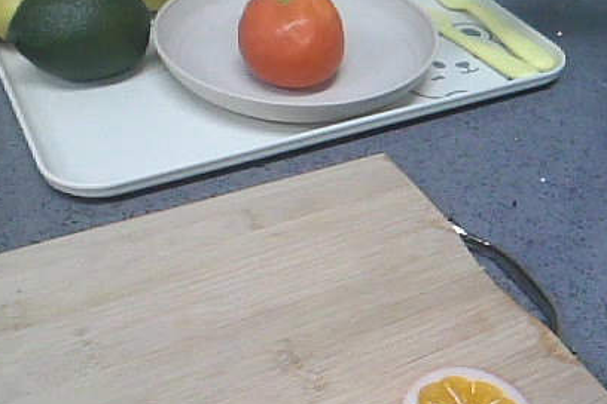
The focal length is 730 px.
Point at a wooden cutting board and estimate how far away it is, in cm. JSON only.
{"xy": [131, 386], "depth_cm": 31.2}
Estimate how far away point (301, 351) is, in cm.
33.3
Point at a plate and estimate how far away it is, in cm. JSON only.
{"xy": [389, 31], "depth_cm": 57.4}
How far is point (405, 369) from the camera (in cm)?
33.1
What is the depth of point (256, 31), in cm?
47.1
